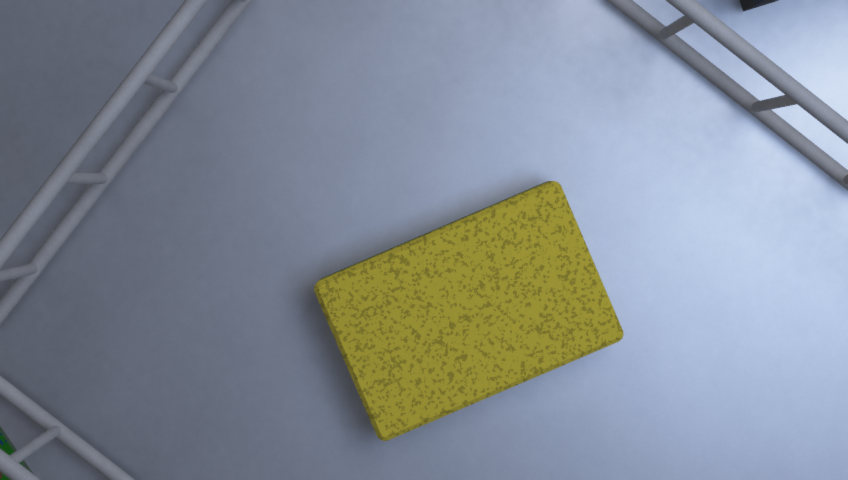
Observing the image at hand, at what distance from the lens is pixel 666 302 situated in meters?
0.714

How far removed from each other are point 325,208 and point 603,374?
5.52 inches

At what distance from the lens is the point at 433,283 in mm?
689

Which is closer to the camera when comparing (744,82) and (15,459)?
(15,459)

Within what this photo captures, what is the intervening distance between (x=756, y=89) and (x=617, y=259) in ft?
0.310

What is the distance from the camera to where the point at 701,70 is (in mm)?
704

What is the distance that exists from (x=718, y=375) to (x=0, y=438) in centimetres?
104.4

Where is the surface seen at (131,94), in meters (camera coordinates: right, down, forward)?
(-0.109, -0.054, 0.616)

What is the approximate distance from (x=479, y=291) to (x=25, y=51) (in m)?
0.221

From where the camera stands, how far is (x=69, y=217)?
70.4 cm

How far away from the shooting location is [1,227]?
2.337ft

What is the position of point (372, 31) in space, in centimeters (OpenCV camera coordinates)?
(-2.2, -9.0, 71.0)

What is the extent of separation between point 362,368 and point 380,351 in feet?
0.034

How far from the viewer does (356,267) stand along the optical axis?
69.0cm

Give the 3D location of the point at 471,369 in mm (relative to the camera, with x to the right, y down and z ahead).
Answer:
(20, 54, 690)

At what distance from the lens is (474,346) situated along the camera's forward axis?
690 mm

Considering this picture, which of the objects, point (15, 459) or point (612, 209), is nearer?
point (15, 459)

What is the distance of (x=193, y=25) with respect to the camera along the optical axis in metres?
0.709

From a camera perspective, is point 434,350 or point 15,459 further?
point 434,350

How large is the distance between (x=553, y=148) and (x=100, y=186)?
195 mm

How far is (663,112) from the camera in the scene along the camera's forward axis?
71.1 centimetres
